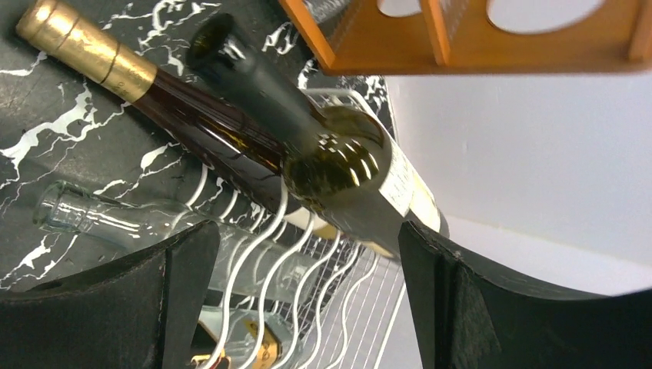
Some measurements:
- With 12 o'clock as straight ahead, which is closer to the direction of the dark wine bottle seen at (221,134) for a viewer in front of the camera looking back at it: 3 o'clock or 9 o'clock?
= 3 o'clock
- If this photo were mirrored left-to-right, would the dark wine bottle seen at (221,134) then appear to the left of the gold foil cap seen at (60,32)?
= yes
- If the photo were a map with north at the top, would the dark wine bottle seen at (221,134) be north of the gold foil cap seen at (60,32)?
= no
